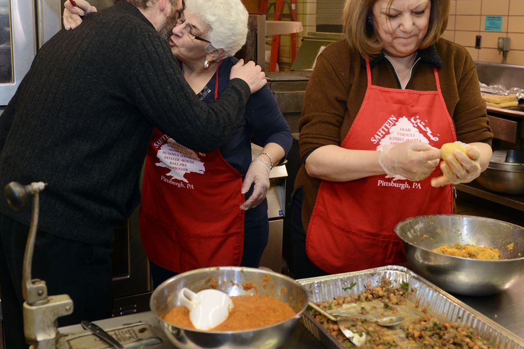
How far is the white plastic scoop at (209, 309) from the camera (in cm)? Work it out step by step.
Edge pixels: (179, 301), (232, 301)
True span parallel to the image plane ≈ 10.1 cm
Span in pixels = 232 - 179 = 53 px
Focal length ≈ 580 px
Distance = focal length × true span / span in pixels = 580 × 10.1 / 53 = 110.5 cm
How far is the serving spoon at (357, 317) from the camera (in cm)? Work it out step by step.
Edge pixels: (308, 303), (404, 319)
True span parallel to the image plane ≈ 21.1 cm
Span in pixels = √((404 - 308)² + (319 - 303)²) = 97 px
Distance = focal length × true span / span in pixels = 580 × 21.1 / 97 = 126.2 cm
